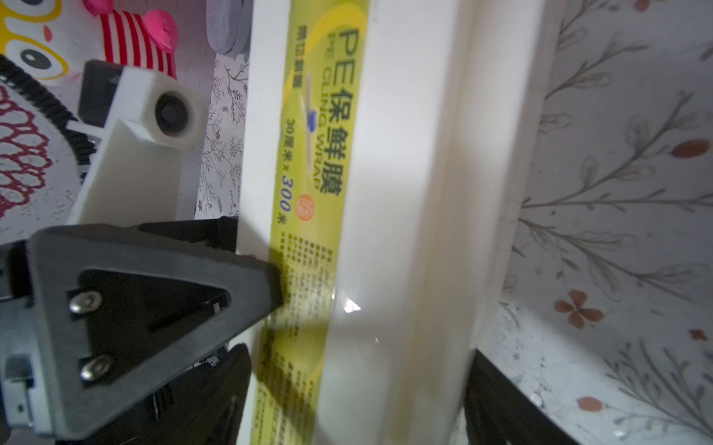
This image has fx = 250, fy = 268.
range to the yellow-green label seen at column 309, row 162 from gripper tips (inches) = 3
